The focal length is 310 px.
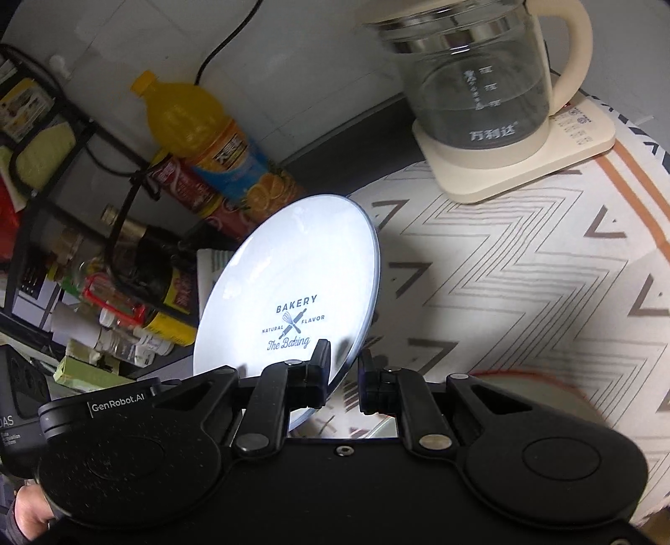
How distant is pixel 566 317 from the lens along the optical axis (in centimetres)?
19.5

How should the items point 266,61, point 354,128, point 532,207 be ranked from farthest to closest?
point 354,128
point 266,61
point 532,207

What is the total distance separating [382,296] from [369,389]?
0.202m

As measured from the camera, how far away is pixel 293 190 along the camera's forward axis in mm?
391

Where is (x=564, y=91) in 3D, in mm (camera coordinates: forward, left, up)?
(212, -221, 187)

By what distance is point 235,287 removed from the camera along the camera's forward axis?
0.717 feet

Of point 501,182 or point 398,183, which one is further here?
point 398,183

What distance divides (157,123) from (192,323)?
0.781 feet

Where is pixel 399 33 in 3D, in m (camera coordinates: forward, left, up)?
(0.176, -0.041, 0.181)

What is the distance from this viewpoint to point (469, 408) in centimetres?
6.7

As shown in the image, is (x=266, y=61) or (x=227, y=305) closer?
(x=227, y=305)

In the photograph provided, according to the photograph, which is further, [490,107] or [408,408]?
[490,107]

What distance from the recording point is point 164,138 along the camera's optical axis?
276mm

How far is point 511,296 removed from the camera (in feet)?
0.750

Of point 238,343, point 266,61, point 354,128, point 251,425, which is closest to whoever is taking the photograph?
point 251,425

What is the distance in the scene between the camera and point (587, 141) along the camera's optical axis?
214 mm

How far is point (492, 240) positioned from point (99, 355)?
69.0 centimetres

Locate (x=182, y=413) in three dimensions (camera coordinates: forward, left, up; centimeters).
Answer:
(6.2, 3.8, -3.2)

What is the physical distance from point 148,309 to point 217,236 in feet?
0.493

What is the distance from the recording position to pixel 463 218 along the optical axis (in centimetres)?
28.3

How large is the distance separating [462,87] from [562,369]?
22.4 centimetres

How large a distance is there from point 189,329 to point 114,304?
10.6 centimetres

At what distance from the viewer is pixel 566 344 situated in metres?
0.187
